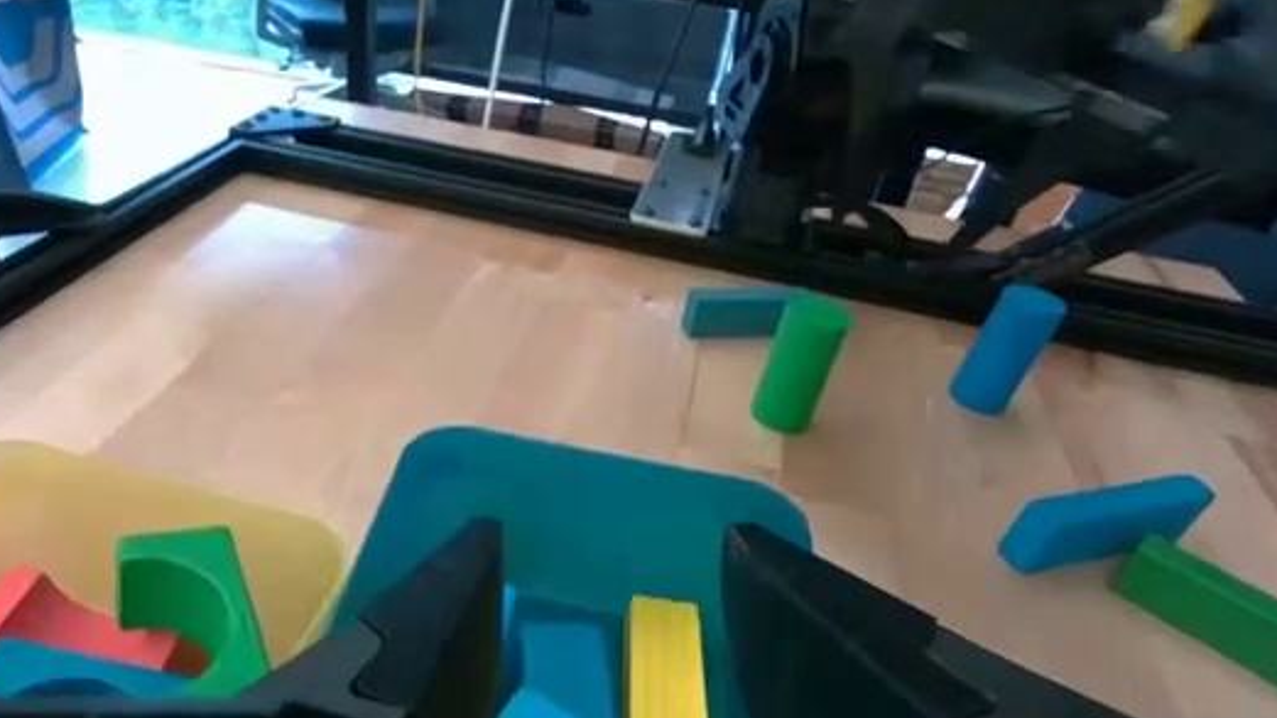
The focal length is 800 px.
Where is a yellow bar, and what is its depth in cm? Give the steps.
Position in the image: (665, 684)
Endpoints: (626, 695), (704, 695)
Span in the image = 704 − 626 = 78 px
Physical span ≈ 2.5 cm
Distance = focal length × physical span ÷ span in the image = 800 × 2.5 ÷ 78 = 25.6 cm
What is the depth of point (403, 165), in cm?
56.5
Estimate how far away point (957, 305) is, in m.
0.48
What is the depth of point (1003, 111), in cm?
67.6
